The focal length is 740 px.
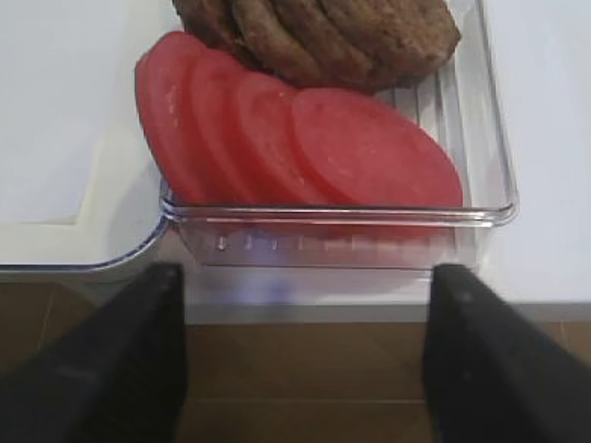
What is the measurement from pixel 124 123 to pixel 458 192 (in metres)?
0.161

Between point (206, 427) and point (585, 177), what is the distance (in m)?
0.864

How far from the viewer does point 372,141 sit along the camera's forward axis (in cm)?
31.0

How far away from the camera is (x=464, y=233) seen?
299 millimetres

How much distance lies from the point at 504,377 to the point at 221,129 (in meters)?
0.208

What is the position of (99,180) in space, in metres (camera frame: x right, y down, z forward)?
(-0.089, -0.019, 0.335)

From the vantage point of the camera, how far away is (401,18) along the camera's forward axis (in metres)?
0.330

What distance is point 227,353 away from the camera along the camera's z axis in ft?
3.788

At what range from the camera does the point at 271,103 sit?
0.301 meters

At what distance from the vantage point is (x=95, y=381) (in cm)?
8.1

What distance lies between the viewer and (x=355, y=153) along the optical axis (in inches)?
11.78

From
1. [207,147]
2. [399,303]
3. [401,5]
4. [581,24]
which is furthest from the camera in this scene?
[581,24]

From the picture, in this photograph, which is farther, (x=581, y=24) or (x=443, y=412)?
(x=581, y=24)

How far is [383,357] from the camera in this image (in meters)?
1.134

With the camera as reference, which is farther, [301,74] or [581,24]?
[581,24]

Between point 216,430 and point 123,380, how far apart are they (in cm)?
104.4

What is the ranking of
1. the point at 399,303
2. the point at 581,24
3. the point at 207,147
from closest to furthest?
the point at 207,147 → the point at 399,303 → the point at 581,24

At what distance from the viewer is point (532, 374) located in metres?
0.083

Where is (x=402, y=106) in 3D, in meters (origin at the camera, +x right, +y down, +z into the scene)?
(0.052, -0.056, 0.354)

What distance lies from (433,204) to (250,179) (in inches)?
3.05

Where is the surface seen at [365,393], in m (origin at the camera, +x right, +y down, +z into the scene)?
(0.102, 0.252, 1.106)

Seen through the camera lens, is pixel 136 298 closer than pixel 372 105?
Yes

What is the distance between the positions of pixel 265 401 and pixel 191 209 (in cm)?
88.1
